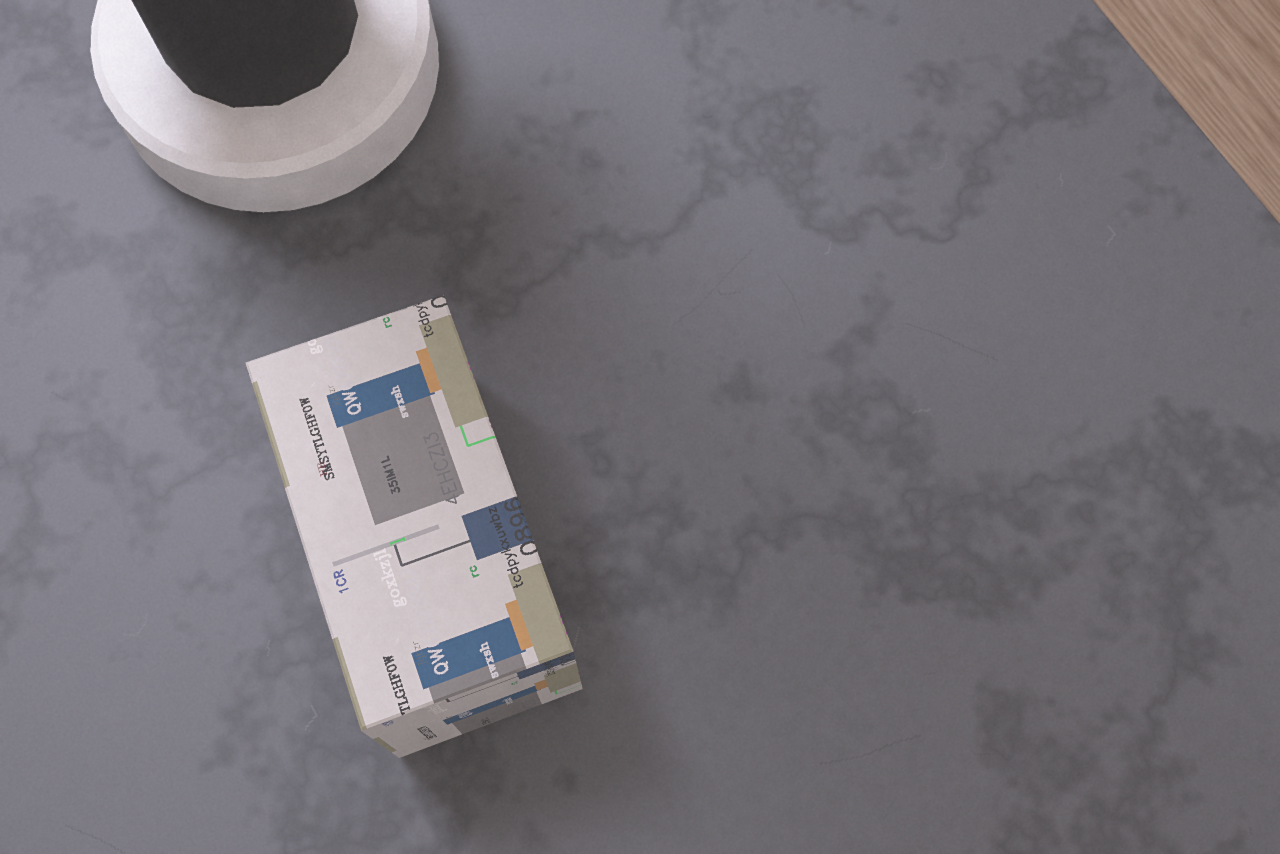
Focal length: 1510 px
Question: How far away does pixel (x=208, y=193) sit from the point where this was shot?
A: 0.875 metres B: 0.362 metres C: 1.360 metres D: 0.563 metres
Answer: D

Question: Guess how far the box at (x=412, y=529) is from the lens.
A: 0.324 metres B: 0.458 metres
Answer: B

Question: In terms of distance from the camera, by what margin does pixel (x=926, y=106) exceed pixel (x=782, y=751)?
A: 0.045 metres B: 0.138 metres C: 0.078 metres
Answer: C

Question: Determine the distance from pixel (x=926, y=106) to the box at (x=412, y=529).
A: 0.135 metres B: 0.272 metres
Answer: B

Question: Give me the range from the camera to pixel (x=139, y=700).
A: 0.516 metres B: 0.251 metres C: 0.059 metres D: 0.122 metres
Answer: A

